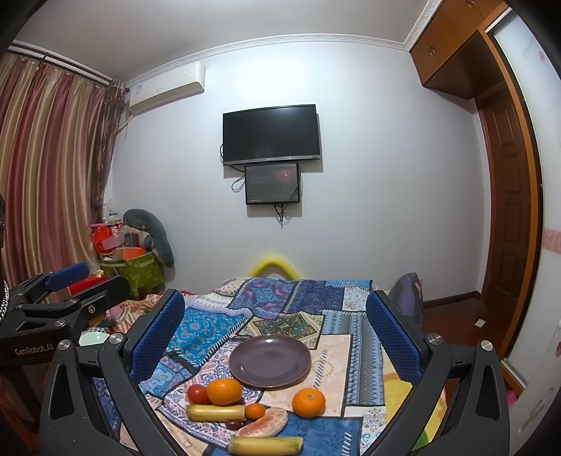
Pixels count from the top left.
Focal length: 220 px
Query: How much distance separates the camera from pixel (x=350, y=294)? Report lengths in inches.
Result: 30.0 inches
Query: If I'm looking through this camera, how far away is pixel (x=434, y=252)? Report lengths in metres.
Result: 1.461 metres
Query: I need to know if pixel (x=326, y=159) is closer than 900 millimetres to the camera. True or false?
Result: false
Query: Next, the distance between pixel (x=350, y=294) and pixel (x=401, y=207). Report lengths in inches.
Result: 42.5 inches
